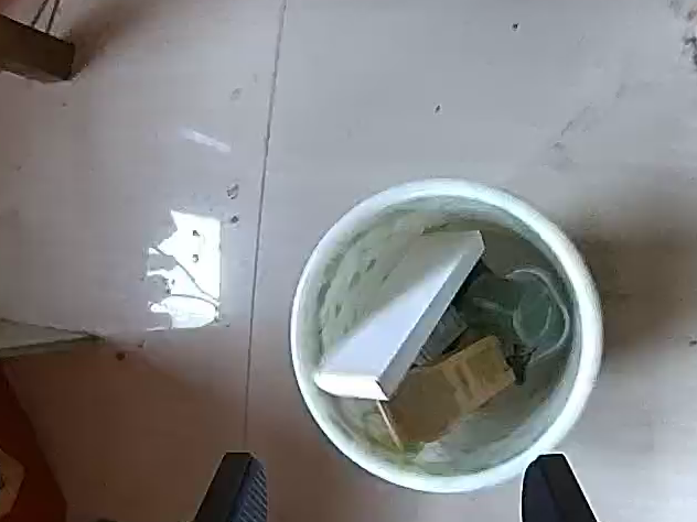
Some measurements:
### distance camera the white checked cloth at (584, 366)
White checked cloth not found

### For a two-finger grasp, how wide is the bin at (579, 393)?
18.2 centimeters

